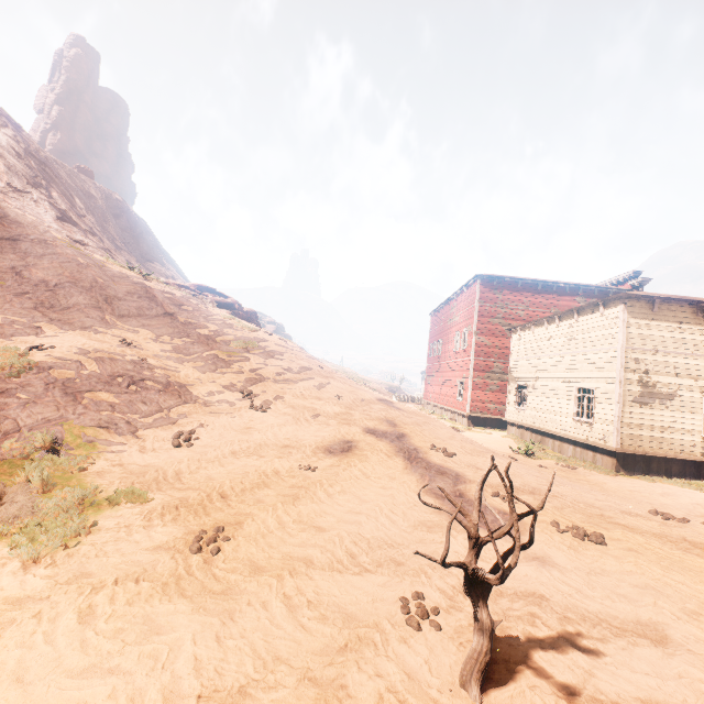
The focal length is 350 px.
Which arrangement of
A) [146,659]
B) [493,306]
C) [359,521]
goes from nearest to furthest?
[146,659] < [359,521] < [493,306]

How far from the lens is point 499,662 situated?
11.2 feet

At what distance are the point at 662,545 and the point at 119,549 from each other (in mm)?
9352

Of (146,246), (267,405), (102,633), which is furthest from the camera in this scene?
(146,246)

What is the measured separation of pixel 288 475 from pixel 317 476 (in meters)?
0.63

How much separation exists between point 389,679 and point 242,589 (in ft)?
6.34

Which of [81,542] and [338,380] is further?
[338,380]

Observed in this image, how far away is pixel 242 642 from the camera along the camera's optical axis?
3303mm

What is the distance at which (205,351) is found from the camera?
1430cm

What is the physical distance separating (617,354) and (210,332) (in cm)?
1723

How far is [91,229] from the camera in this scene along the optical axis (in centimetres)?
2939

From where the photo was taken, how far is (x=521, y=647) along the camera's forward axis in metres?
3.65

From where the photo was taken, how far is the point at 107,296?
572 inches

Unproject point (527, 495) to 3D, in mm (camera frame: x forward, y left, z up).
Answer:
(8422, -4198, -3435)

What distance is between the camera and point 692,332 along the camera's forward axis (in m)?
14.1

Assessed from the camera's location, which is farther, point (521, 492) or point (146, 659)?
point (521, 492)

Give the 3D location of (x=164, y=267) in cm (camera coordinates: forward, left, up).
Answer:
(6259, 3335, 1496)

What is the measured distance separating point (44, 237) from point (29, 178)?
15.9m

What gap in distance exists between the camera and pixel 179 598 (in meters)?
3.85

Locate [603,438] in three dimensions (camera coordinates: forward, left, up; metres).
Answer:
(14.52, -10.37, -3.56)

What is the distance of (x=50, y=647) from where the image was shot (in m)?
3.05

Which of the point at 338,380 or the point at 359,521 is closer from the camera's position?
the point at 359,521

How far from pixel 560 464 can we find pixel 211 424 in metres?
13.7
